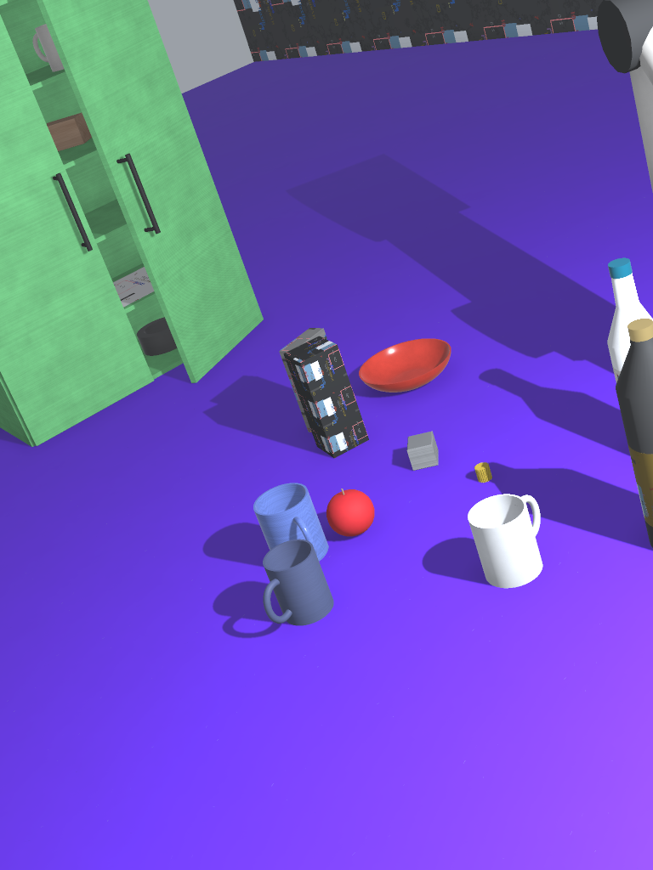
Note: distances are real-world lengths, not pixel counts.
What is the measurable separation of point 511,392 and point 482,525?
510mm

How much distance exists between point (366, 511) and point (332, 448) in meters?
0.286

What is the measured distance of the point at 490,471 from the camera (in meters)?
1.782

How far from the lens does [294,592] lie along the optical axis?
1.574 metres

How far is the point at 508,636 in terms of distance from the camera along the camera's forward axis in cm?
144.3

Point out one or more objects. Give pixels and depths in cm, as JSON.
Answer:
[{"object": "gear", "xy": [483, 472], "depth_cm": 177.4}, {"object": "mug", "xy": [291, 519], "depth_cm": 168.8}]

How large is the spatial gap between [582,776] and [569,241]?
1.586m

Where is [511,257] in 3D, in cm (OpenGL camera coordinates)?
(41.4, 39.9, -258.9)

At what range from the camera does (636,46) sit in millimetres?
1527

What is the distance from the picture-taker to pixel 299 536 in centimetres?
170.3

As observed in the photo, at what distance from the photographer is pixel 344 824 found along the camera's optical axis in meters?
1.253

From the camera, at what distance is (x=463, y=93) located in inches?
163.63

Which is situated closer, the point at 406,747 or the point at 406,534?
the point at 406,747

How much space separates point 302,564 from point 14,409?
1105 millimetres

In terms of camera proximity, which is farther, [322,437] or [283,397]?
[283,397]

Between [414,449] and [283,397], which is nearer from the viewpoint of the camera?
[414,449]

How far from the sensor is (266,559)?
1603 mm

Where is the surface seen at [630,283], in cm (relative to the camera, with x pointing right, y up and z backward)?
(41.7, 20.8, -158.6)
